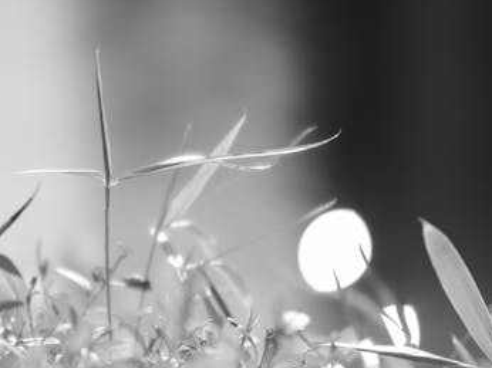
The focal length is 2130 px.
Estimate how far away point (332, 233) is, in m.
0.65
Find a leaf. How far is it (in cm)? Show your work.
Location: (226, 158)
Edges: (115, 181), (337, 135)
Size in pixels = √((337 - 115)² + (181 - 135)²) = 227 px
Actual size ≈ 5.7 cm
Depth = focal length · actual size / size in pixels = 2130 · 5.7 / 227 = 53.5 cm
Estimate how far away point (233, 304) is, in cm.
58.8
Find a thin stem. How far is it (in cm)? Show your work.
Location: (107, 182)
Edges: (98, 51), (110, 330)
Size in pixels = √((110 - 98)² + (330 - 51)²) = 279 px
Actual size ≈ 7.0 cm
Depth = focal length · actual size / size in pixels = 2130 · 7.0 / 279 = 53.4 cm
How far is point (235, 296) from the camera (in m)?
0.59
